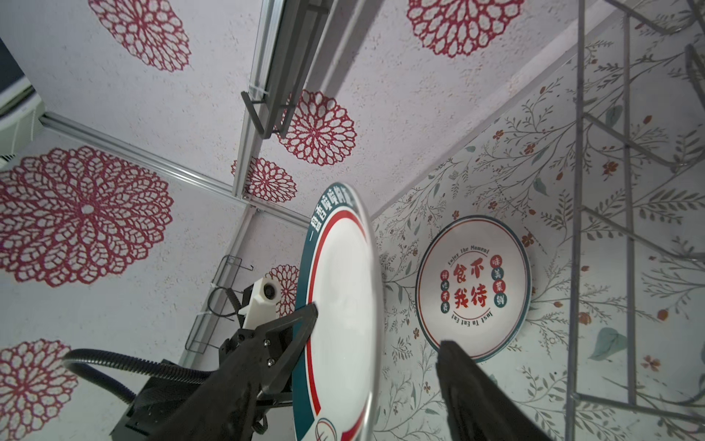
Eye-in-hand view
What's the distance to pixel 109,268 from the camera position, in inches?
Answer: 25.0 inches
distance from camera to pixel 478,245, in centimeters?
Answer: 38.6 centimeters
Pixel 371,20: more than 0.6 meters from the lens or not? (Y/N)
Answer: N
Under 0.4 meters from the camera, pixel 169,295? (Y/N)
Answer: N
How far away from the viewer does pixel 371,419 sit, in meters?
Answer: 0.131 meters
